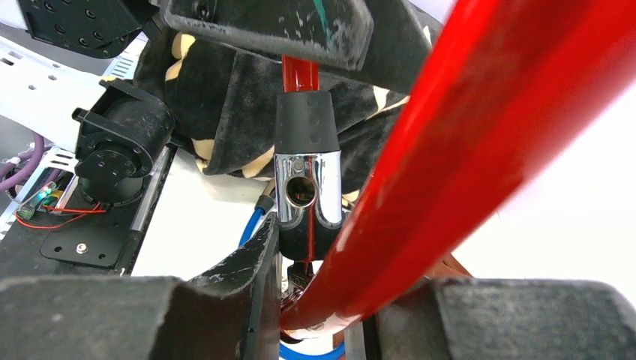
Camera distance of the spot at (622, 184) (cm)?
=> 57.6
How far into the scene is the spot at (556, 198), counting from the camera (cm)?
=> 67.3
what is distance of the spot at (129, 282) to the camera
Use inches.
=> 1.4
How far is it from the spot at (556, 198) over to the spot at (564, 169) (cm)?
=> 6.2
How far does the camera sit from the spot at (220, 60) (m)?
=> 0.393
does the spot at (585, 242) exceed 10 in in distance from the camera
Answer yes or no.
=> Yes.
